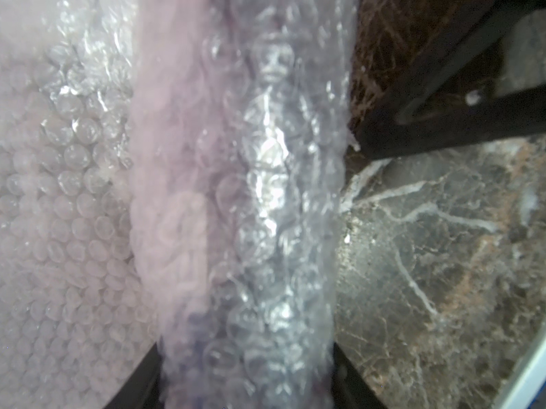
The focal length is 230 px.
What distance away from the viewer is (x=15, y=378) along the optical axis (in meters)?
0.117

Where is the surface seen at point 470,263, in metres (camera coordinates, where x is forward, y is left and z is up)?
(0.111, -0.084, -0.024)

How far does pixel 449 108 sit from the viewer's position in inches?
4.00

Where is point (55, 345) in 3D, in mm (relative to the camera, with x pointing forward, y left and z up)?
(114, 122, -74)

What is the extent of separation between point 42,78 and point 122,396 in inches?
5.20

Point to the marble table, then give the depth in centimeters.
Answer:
(438, 247), 11.0 centimeters

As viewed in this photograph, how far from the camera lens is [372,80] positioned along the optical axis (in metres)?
0.099

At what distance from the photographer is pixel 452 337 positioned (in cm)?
11.5

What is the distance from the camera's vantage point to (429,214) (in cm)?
10.8

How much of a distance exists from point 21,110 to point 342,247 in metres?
0.166

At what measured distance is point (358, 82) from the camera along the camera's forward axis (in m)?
0.099

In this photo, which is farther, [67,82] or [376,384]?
[376,384]

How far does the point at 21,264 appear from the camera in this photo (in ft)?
0.354

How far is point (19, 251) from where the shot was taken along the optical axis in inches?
4.21

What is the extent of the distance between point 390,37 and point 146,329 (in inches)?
6.62

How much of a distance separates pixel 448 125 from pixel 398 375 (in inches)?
4.24
